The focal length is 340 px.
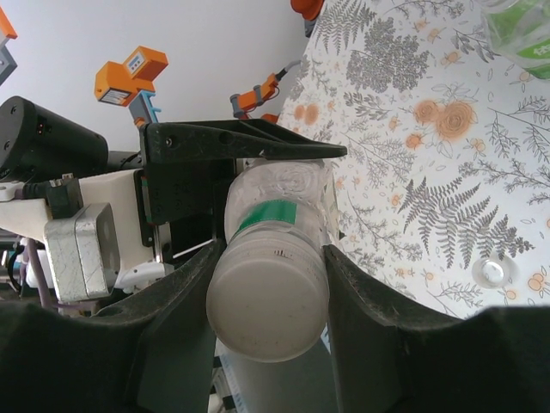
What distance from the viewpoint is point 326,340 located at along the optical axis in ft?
1.822

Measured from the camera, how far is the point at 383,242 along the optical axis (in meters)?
0.473

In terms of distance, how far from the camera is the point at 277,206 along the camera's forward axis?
0.145 m

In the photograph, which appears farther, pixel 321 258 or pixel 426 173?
pixel 426 173

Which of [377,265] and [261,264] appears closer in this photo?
[261,264]

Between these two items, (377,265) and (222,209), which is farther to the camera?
(377,265)

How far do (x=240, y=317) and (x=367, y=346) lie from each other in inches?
1.80

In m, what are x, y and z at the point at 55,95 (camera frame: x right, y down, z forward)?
(-0.388, -0.193, 0.587)

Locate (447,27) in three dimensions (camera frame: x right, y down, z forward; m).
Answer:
(0.210, -0.219, 0.412)

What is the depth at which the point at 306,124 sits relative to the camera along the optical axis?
645 mm

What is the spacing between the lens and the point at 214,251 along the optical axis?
0.128 m

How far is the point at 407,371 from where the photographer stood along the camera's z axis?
0.185ft

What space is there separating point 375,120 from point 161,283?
0.468 m

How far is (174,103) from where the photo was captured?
2.249 feet

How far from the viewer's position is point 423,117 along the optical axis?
0.433 meters

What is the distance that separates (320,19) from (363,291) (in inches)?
25.85

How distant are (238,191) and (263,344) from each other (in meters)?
0.087
